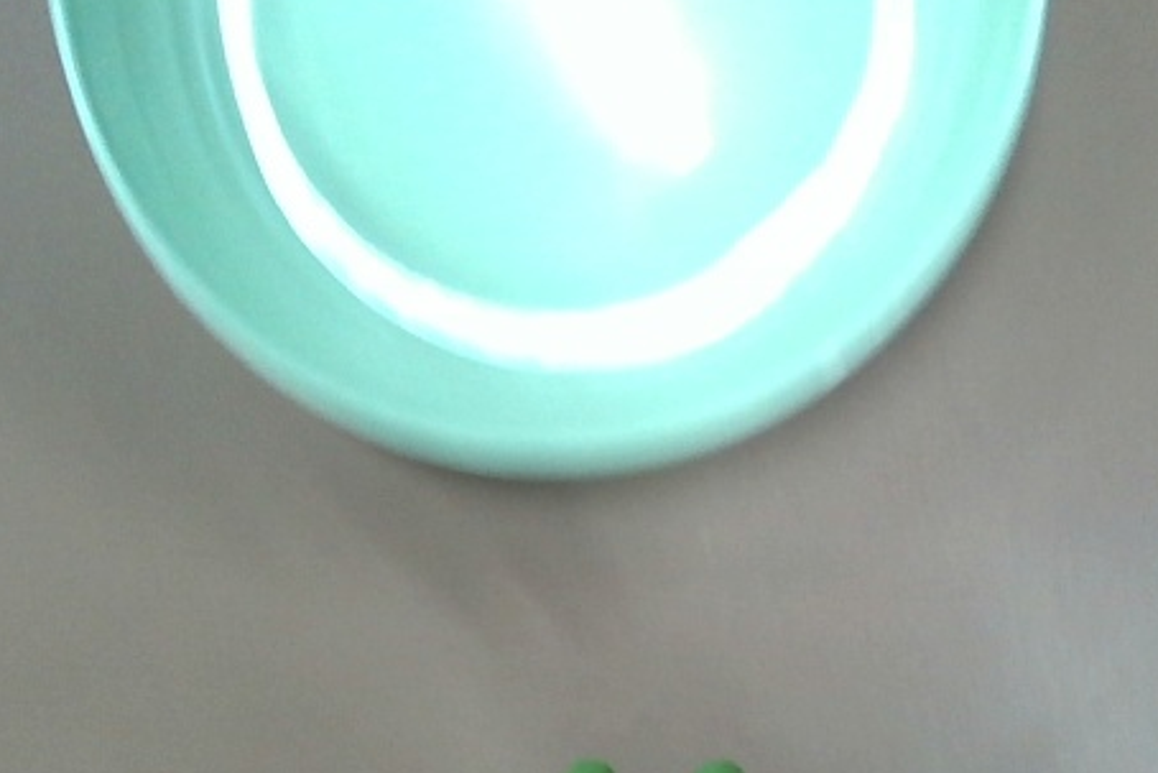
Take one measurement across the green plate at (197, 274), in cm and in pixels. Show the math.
True span ≈ 17.9 cm
Opposite edges: (105, 183), (998, 183)
Span in pixels = 998 - 105 = 893 px
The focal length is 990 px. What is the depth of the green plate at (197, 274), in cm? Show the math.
Distance from the camera = focal length * true span / span in pixels = 990 * 17.9 / 893 = 19.8 cm
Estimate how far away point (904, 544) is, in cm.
23.6
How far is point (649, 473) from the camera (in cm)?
23.5
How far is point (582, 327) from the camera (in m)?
0.221
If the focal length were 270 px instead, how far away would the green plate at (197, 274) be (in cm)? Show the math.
Distance from the camera = focal length * true span / span in pixels = 270 * 17.9 / 893 = 5.4 cm
